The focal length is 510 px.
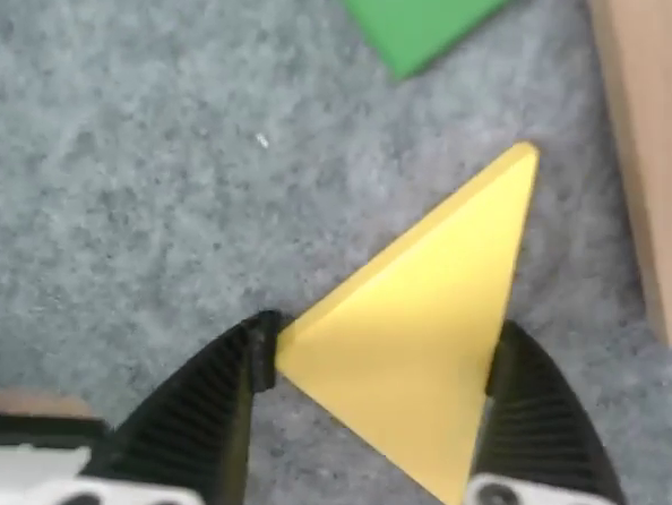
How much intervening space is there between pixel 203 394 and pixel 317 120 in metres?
0.055

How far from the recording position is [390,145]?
9.8 cm

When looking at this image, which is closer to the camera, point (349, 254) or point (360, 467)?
point (349, 254)

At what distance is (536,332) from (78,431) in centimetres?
11.9

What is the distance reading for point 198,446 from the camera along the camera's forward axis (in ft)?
0.277

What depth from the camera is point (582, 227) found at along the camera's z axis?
105 millimetres

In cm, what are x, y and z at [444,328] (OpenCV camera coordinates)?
(2.3, 1.6, 10.7)

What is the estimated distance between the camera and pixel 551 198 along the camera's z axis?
0.102 m

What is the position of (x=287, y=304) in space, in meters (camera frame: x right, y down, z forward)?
(-0.011, 0.012, 0.115)

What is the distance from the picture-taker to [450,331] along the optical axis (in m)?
0.107

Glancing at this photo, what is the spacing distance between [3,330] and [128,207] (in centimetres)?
4.7

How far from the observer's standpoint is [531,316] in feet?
0.378

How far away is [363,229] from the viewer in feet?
0.348

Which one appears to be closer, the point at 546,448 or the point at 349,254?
the point at 546,448

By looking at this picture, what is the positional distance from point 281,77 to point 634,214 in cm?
7.2

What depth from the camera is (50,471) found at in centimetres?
13.1

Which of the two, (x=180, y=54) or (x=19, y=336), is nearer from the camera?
(x=180, y=54)
